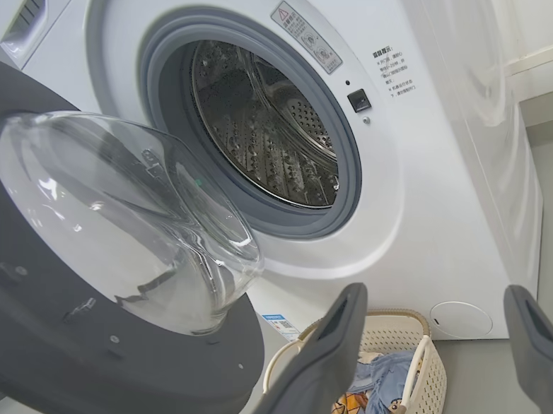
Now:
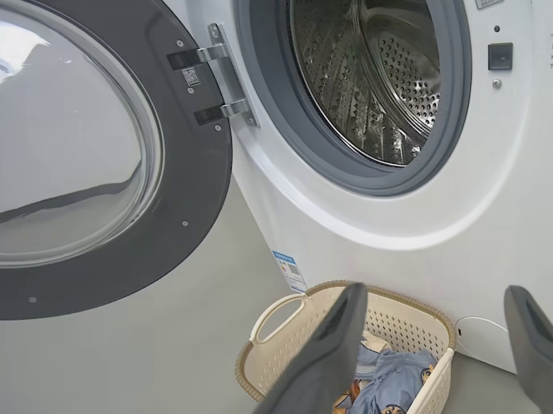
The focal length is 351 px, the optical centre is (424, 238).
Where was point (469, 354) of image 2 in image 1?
[452, 337]
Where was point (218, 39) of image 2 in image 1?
[154, 160]
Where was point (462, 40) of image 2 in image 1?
[328, 98]
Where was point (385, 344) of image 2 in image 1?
[375, 354]
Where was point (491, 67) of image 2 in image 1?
[357, 110]
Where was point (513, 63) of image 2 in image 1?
[370, 102]
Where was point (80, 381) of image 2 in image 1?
out of view
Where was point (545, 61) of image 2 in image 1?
[387, 94]
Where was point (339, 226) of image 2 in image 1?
[307, 272]
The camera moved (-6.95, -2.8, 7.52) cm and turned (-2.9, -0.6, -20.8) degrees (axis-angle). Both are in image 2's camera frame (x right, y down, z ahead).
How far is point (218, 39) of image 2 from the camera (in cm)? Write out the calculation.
Same point in image 1: (154, 160)
Lens distortion: too large to triangulate
Estimated depth ~ 43.6 cm
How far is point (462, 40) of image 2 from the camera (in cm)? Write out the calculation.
Same point in image 1: (328, 98)
Lens distortion: small
With the camera's turn undone = (328, 98) rotated by (2.9, 0.6, 20.8) degrees = (390, 53)
Parallax in x = 390 - 462 = -72 px
Pixels from centre = 390 - 424 = -34 px
Depth = (focal length * move right - pixels from centre * move ahead) / parallax = (351 * (-6.95) - (-34) * 7.52) / (-72) = (-2439.45 - (-255.68)) / (-72) = -2183.77 / (-72) = 30.3 cm
